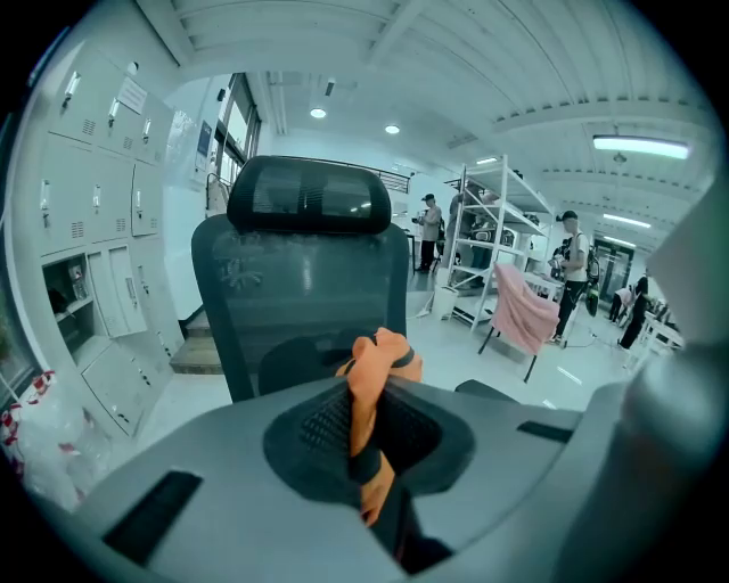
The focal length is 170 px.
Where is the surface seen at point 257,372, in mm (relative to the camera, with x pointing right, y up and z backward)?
(-214, -164, -301)

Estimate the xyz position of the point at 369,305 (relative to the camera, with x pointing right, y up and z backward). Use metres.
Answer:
(0.015, -0.034, -0.424)

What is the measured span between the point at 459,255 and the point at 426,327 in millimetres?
1276

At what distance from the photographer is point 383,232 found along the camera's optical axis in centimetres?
44.1

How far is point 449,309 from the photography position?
6.567ft

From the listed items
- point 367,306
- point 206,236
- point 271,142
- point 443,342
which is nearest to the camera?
point 206,236

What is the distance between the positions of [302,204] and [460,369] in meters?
1.55

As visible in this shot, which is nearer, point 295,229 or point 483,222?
point 295,229

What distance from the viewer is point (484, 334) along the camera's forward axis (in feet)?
5.84

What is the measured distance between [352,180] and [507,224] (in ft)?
9.82

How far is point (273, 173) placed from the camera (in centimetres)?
28.3

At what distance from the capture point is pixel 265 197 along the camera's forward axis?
0.28 metres

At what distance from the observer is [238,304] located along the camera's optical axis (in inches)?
11.68

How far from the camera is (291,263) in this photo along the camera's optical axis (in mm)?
345

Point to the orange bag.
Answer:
(382,356)

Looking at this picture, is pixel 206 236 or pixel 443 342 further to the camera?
pixel 443 342

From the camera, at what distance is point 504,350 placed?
1479 mm

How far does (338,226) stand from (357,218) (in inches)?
1.81
